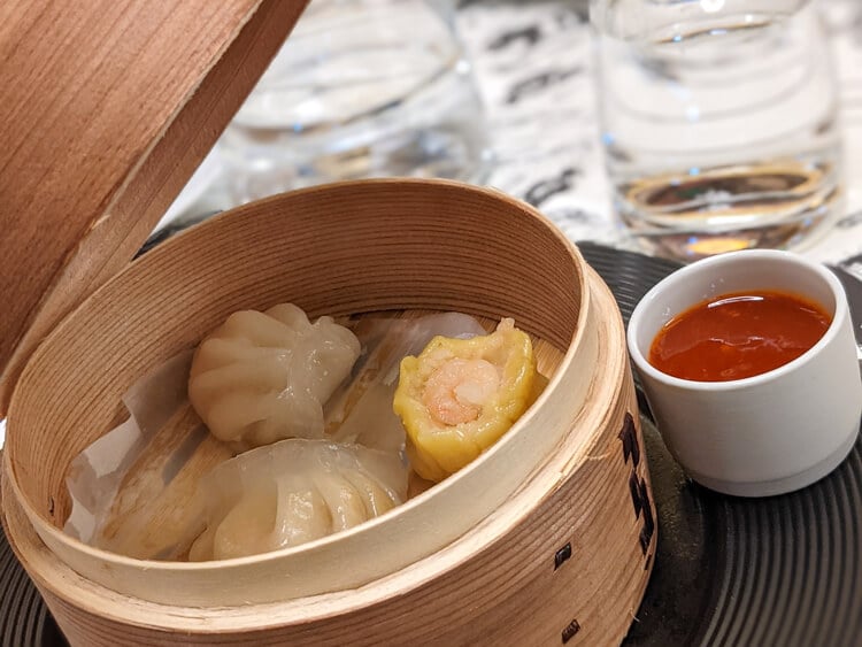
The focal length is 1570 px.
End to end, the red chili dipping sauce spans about 5 centimetres.
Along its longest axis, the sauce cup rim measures 6 centimetres.
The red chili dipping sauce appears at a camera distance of 42 centimetres.
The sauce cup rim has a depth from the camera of 43 centimetres.
